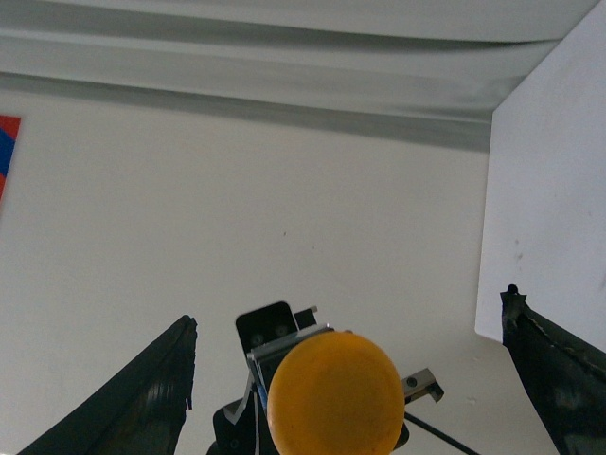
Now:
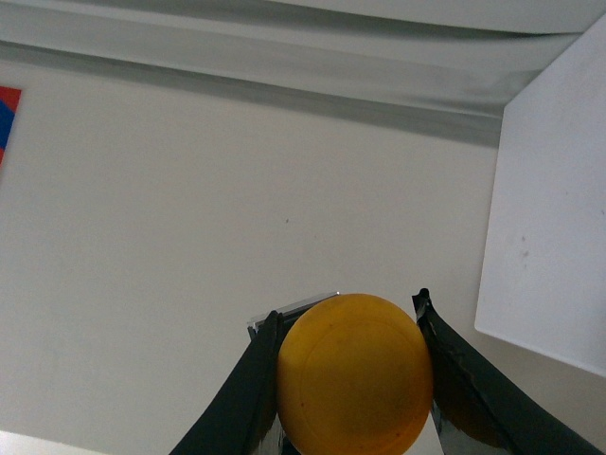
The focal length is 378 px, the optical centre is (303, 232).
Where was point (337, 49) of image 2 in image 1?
[325, 65]
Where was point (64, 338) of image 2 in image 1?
[70, 359]
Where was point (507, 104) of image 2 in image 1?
[495, 110]
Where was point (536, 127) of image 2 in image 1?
[524, 131]
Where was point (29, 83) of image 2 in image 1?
[29, 111]
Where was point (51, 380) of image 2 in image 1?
[58, 401]
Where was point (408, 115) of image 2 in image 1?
[399, 124]
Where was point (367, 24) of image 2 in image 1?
[353, 40]
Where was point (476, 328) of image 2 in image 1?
[476, 331]
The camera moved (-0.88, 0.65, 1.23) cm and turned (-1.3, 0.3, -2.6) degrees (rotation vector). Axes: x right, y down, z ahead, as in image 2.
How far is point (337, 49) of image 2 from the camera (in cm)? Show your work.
Match in image 1: (325, 65)
Lens distortion: small
With the camera's turn undone = (325, 65) rotated by (1.3, -0.3, 2.6) degrees = (331, 56)
Disparity in y = 56 - 49 = 7 px, too small to triangulate
Estimated depth: about 62.5 cm
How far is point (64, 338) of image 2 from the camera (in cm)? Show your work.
Match in image 1: (70, 359)
Lens distortion: small
With the camera's turn undone = (70, 359) rotated by (1.3, -0.3, 2.6) degrees = (64, 339)
Disparity in y = 339 - 338 = 1 px, too small to triangulate
Estimated depth: about 78.4 cm
